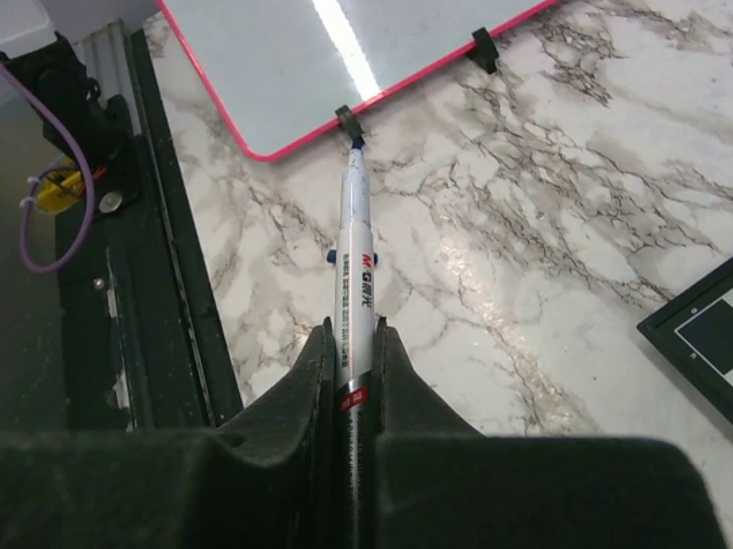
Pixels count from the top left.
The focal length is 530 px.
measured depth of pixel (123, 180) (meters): 0.594
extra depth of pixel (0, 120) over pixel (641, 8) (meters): 0.297
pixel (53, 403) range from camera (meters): 0.480
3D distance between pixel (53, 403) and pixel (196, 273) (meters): 0.170
